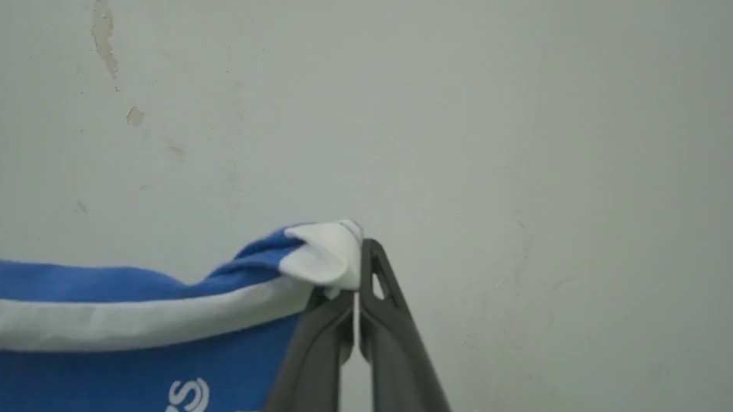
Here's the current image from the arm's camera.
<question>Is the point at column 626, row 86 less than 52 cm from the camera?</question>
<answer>yes</answer>
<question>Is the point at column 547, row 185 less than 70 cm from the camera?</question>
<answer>yes</answer>
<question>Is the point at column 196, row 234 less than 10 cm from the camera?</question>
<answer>no</answer>
